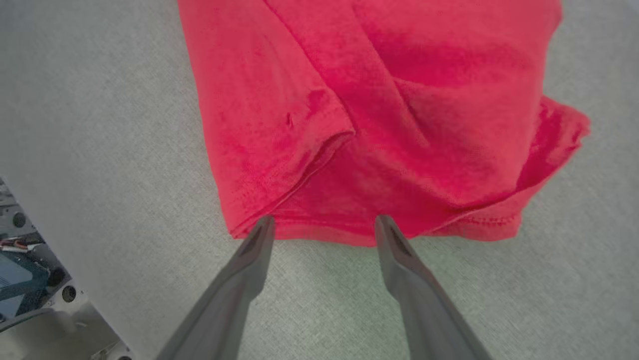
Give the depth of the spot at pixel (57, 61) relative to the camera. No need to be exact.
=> Approx. 18 cm
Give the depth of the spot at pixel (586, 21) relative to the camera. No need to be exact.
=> Approx. 17 cm
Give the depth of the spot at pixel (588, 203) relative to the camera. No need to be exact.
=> Approx. 16 cm
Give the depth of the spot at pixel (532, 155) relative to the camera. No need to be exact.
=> Approx. 13 cm
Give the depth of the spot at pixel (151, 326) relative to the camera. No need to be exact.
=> Approx. 17 cm
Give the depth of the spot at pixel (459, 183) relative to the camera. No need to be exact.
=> Approx. 12 cm
